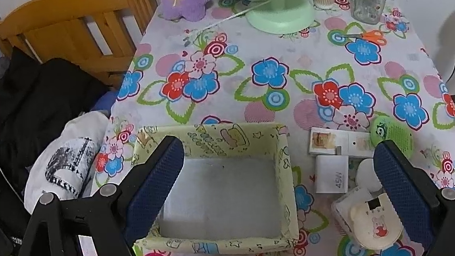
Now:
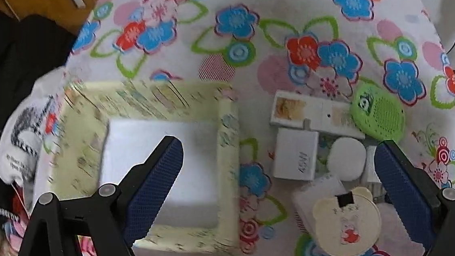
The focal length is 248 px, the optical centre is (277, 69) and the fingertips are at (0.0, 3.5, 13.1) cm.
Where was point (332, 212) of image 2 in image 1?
[365, 214]
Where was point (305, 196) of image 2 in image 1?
[342, 205]
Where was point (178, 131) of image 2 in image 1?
[235, 163]
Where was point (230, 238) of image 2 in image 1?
[297, 234]
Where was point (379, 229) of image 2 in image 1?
[401, 227]
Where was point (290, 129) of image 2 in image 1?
[326, 155]
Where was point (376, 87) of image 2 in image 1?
[388, 117]
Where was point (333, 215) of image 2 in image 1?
[366, 216]
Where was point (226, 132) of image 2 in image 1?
[287, 158]
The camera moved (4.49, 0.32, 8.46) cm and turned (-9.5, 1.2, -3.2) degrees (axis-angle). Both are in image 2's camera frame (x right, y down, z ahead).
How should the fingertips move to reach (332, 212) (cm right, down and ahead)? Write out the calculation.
In image 1: (365, 214)
Lens distortion: too large to triangulate
Depth: about 22.2 cm
Right of the camera: about 5.7 cm
Down from the camera: about 14.8 cm
From the fingertips = (right, down, depth) - fingertips = (5.7, 14.8, 22.2) - (0.0, 3.5, 13.1) = (5.7, 11.3, 9.1) cm
Would closing now pinch that exact spot? no
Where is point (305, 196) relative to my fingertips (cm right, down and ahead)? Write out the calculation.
In image 1: (342, 205)
Lens distortion: too large to triangulate
Depth: about 23.9 cm
Right of the camera: about 3.1 cm
Down from the camera: about 13.5 cm
From the fingertips = (right, down, depth) - fingertips = (3.1, 13.5, 23.9) - (0.0, 3.5, 13.1) = (3.1, 10.0, 10.8) cm
Would closing now pinch that exact spot? no
